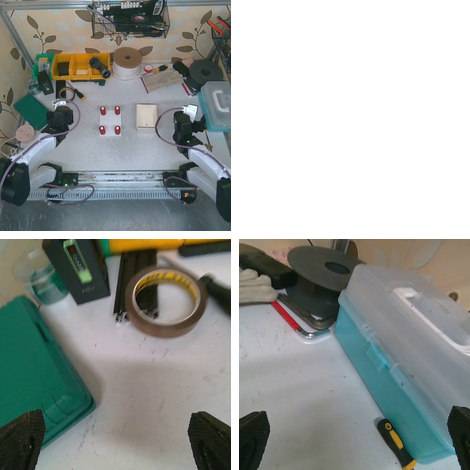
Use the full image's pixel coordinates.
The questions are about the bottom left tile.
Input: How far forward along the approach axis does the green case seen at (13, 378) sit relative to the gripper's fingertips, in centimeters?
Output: 10.2
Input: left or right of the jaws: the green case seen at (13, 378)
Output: left
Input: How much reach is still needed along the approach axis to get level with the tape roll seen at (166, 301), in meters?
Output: 0.196
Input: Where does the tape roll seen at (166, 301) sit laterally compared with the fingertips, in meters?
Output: right: 0.065
